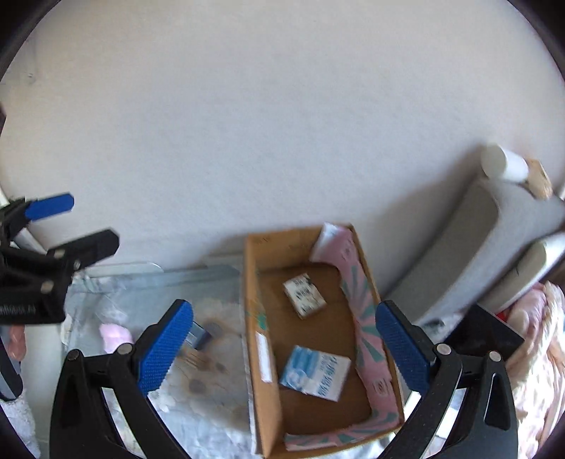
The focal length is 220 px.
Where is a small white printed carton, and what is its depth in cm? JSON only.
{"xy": [304, 296], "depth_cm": 32.3}
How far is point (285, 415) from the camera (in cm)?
22.6
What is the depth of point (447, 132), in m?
0.217
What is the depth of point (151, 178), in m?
0.243
